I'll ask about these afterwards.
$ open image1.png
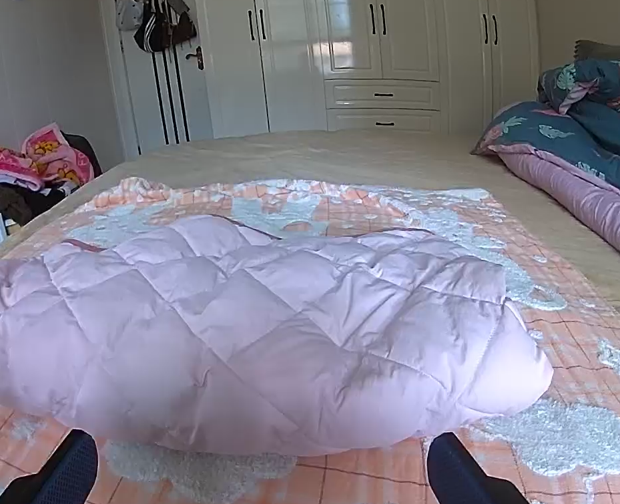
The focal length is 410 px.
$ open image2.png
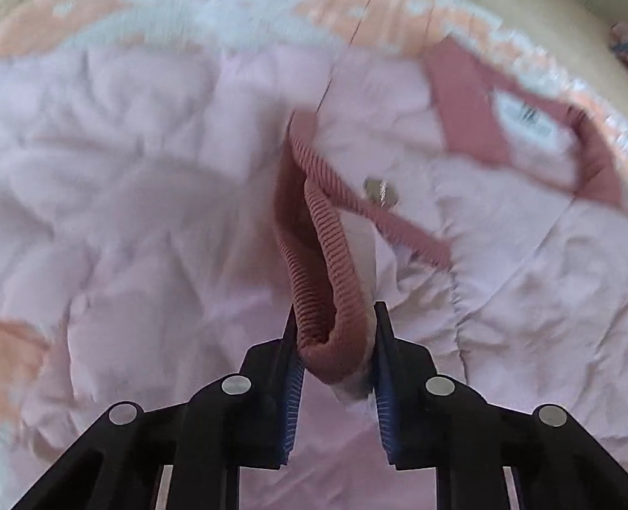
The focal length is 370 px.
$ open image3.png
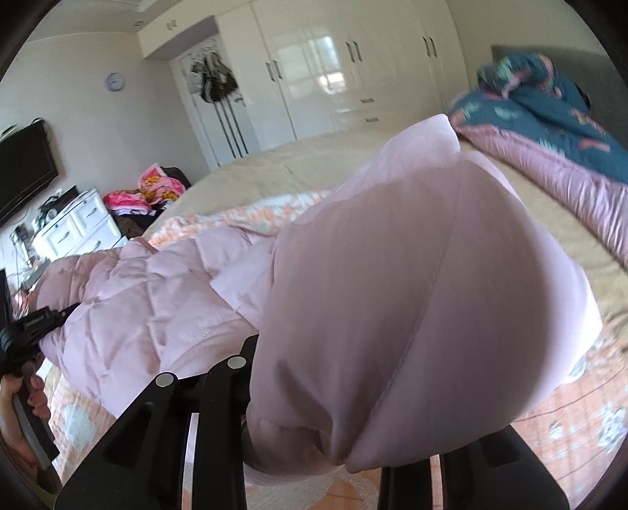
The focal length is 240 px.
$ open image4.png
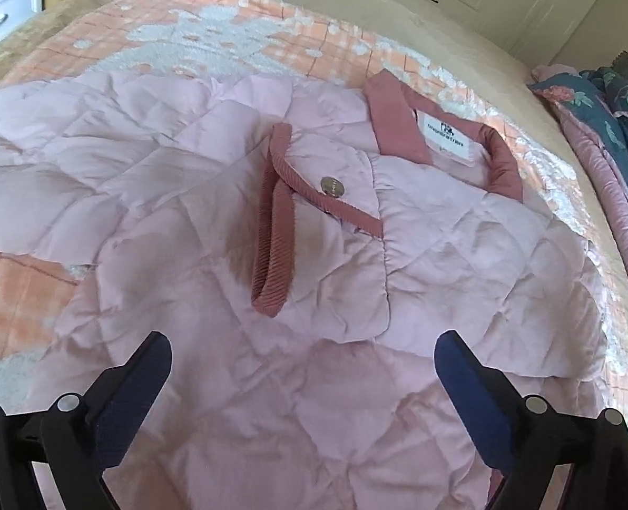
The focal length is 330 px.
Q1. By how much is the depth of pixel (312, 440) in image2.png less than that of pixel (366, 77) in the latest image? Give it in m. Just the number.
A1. 0.27

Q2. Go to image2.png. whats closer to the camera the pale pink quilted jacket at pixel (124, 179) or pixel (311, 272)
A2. pixel (311, 272)

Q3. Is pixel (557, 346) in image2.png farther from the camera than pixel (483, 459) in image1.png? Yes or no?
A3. no

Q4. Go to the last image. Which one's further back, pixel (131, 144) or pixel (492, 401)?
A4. pixel (131, 144)

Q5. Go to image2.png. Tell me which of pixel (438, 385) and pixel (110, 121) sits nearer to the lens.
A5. pixel (438, 385)

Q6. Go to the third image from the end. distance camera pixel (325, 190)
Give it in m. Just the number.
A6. 0.15

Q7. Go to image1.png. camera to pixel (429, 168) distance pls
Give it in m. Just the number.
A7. 1.17

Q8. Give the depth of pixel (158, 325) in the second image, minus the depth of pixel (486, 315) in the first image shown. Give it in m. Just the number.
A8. -0.11

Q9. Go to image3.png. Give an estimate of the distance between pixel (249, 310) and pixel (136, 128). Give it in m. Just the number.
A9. 2.74

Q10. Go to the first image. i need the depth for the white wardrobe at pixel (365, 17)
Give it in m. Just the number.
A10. 2.48

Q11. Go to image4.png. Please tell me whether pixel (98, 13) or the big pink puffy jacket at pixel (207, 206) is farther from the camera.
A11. pixel (98, 13)

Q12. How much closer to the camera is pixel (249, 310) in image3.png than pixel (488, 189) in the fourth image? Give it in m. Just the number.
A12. 0.19

